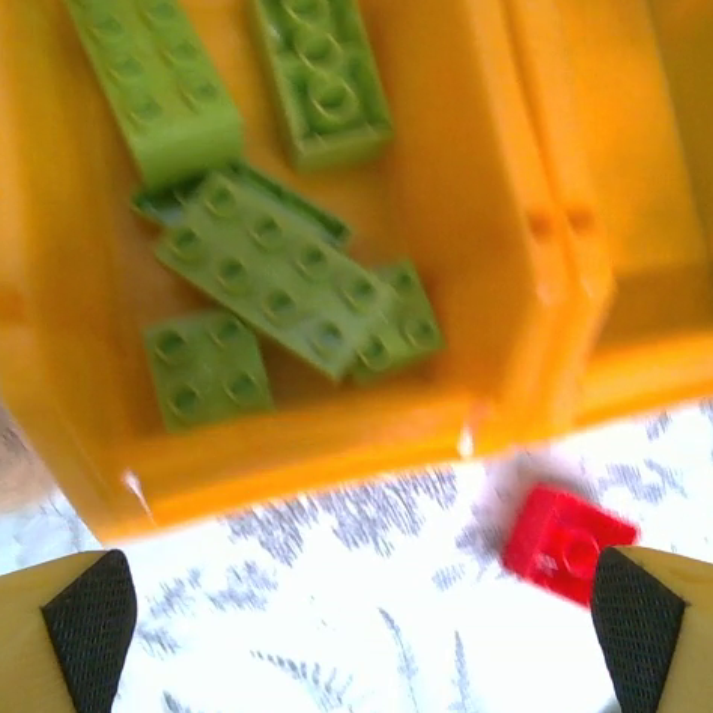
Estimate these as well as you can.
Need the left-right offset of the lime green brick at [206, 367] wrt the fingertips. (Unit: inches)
left: 1.7 in
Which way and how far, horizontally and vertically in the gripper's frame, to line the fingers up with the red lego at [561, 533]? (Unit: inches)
right: 2.6 in; down: 2.3 in
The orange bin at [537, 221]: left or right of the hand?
right
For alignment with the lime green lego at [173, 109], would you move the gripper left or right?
left
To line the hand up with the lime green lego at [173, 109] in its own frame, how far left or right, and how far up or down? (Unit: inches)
left: 2.0 in; up: 2.5 in
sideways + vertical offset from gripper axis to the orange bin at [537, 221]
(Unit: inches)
right: 1.6 in; up: 1.7 in
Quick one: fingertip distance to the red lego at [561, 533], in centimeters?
11.5 cm
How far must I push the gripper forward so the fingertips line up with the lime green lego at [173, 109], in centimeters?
10.7 cm
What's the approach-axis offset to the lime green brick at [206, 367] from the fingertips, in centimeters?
8.2 cm
